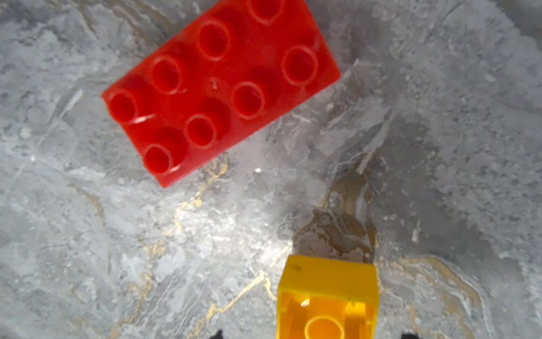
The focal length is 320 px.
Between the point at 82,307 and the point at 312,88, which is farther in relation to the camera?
the point at 82,307

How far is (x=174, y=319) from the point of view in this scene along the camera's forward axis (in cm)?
14.6

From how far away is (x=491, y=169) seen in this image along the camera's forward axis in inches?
3.86

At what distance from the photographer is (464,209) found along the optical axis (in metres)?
0.104

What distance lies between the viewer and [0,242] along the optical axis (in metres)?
0.153

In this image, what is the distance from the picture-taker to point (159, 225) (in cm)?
13.3

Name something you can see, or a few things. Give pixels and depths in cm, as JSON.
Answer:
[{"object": "red eight-stud brick", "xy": [220, 73], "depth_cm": 8.9}, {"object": "yellow brick", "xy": [324, 289], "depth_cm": 10.1}]

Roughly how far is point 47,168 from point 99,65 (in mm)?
45

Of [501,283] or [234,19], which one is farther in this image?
[501,283]

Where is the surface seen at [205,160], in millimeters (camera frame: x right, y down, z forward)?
(-18, -3, 98)

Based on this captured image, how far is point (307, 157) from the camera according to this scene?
112mm

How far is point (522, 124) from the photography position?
9.2cm

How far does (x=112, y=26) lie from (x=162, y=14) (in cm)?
1.8

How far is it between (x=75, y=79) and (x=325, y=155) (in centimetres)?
9.1

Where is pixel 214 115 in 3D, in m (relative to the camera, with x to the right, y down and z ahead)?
(-0.015, -0.014, 0.091)

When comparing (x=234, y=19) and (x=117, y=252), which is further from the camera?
(x=117, y=252)

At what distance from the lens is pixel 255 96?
0.293 ft

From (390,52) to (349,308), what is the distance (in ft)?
0.255
